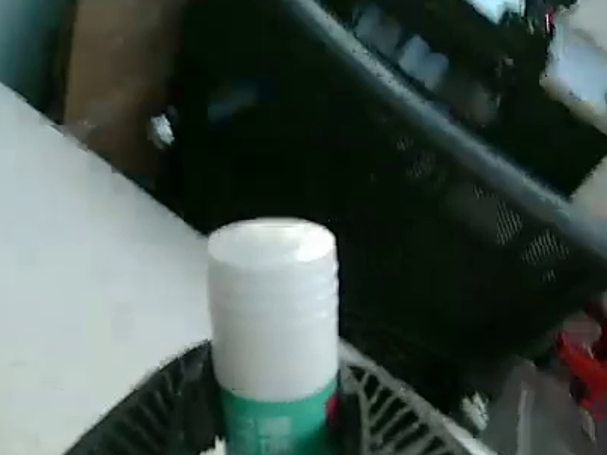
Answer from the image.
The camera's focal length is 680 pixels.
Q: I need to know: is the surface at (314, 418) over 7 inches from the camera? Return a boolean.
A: false
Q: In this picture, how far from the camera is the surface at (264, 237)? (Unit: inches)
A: 4.7 inches
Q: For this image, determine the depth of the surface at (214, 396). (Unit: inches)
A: 4.9 inches
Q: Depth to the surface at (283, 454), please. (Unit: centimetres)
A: 12.4 centimetres
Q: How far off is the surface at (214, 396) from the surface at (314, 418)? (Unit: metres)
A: 0.019 metres
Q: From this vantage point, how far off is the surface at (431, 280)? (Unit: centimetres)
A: 69.7 centimetres
